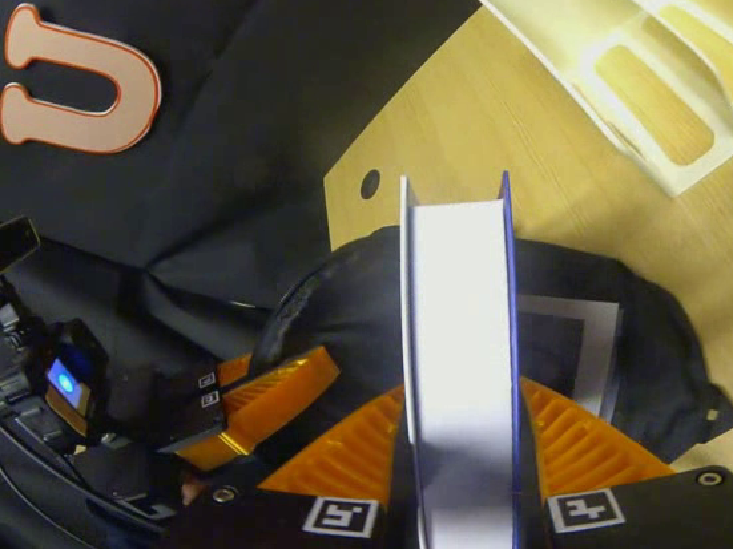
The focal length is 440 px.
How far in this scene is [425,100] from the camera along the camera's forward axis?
0.600m

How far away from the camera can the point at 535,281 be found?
35.4cm

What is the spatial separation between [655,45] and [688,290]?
27.3 centimetres

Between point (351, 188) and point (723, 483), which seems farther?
point (351, 188)

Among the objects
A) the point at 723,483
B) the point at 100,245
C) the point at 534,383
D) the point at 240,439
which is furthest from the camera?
the point at 100,245

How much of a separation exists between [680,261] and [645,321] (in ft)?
0.231

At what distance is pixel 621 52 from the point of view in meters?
0.317

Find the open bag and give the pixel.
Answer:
[660,371]

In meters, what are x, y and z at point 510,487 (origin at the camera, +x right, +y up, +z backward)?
(0.042, -0.083, -0.121)

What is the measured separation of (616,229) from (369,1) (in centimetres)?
46.4

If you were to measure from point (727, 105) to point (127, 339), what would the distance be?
1.093 m

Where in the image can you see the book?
[460, 344]

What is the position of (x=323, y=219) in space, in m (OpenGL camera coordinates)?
(-0.093, 0.131, -0.917)

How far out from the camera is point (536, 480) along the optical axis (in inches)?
3.43

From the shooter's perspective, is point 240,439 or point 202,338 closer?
point 240,439

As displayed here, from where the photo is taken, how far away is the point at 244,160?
0.726 m

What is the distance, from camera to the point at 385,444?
117 mm

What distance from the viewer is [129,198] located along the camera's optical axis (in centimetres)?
73.5

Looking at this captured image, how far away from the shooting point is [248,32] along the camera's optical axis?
0.478 m
